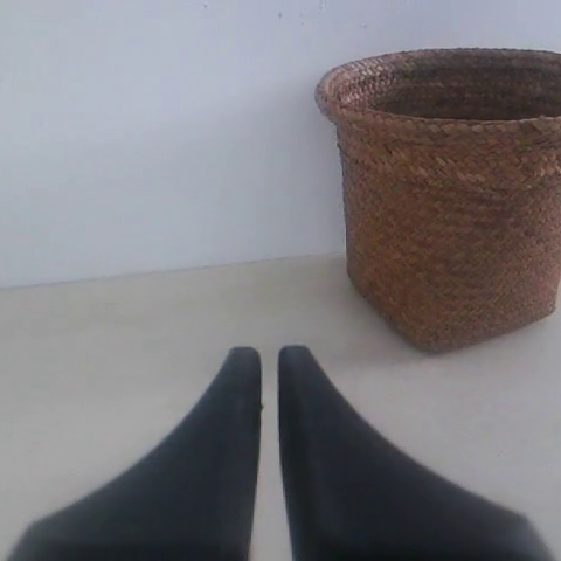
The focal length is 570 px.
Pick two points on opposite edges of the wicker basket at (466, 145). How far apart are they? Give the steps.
Real span ≈ 29.2 cm
Edge pixels: (466, 50), (516, 327)
Span in the image = √((516 − 466)² + (327 − 50)²) = 281 px
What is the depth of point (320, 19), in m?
0.576
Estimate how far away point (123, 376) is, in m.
0.533
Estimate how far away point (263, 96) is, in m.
0.604
